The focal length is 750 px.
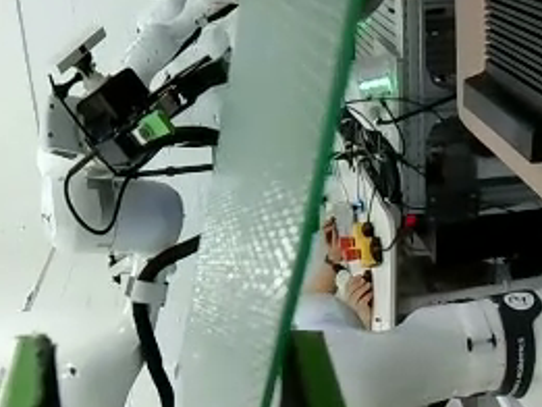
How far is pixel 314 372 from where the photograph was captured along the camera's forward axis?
14.3 centimetres

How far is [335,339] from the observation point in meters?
0.799

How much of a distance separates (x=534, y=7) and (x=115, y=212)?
1.680 ft

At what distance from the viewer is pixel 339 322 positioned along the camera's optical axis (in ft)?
2.819

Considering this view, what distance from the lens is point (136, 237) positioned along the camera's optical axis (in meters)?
0.897

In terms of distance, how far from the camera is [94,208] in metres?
0.836

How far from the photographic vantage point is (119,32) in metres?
4.893

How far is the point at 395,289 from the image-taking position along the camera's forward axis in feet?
7.009

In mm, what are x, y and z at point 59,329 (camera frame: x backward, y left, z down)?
(-4375, 1270, 777)

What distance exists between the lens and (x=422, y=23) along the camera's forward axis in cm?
168.7

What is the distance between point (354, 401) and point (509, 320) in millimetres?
205

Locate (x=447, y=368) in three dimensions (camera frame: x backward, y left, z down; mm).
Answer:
(-804, -199, 182)

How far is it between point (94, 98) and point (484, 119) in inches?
15.64

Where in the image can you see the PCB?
(277,192)
